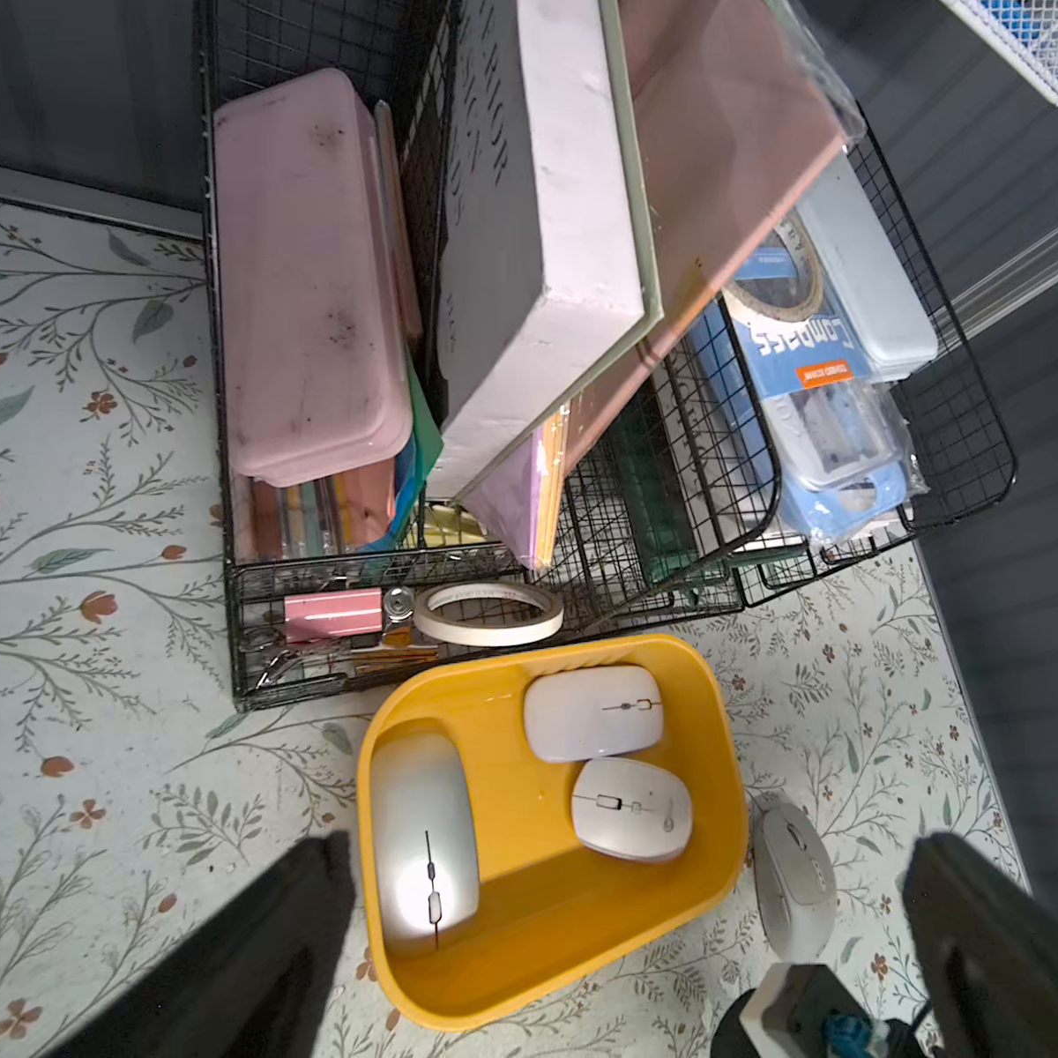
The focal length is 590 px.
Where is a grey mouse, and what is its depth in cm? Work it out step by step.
Position in the image: (419, 784)
Edges: (373, 848), (475, 837)
Size in the image = sqrt((475 - 373)^2 + (848 - 837)^2) = 103 px
Actual size: about 5.4 cm
Distance = focal length * actual size / size in the image = 590 * 5.4 / 103 = 30.9 cm
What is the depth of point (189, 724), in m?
0.316
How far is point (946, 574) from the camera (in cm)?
76.0
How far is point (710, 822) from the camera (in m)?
0.401
